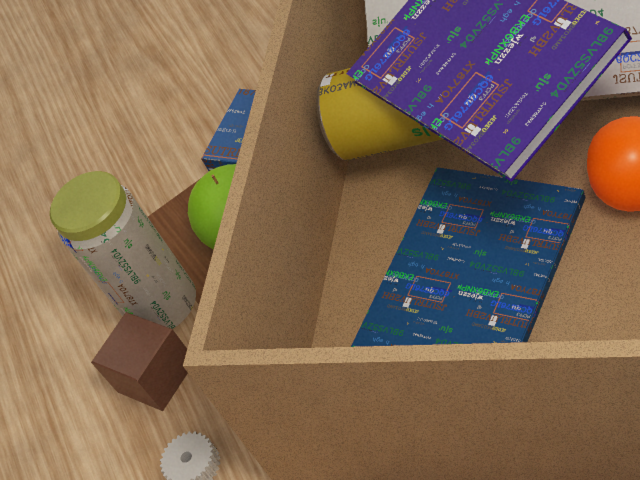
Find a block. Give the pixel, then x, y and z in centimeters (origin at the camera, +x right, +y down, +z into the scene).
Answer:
(143,361), at (-14.0, 9.6, 97.9)

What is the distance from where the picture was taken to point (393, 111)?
0.976 m

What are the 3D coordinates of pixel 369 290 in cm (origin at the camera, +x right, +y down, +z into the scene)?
(4.0, 4.1, 101.0)

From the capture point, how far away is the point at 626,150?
922mm

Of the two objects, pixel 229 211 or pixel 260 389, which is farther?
pixel 229 211

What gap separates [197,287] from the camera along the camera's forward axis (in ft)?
3.532

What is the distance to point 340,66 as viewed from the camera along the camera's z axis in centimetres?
109.8

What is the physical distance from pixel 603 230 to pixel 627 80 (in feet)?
0.401

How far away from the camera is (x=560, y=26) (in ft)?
2.903

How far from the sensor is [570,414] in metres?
0.775

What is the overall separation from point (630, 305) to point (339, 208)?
10.76 inches

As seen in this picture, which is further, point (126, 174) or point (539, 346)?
point (126, 174)

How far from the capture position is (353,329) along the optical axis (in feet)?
3.254

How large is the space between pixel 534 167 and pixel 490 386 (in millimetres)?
317

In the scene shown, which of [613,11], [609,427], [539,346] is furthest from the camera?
[613,11]

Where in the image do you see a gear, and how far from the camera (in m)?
(190, 458), 0.966 m

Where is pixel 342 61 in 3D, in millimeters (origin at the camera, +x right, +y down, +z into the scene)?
(20, -159, 1103)

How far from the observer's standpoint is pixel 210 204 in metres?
1.035

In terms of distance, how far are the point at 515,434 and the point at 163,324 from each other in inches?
13.91
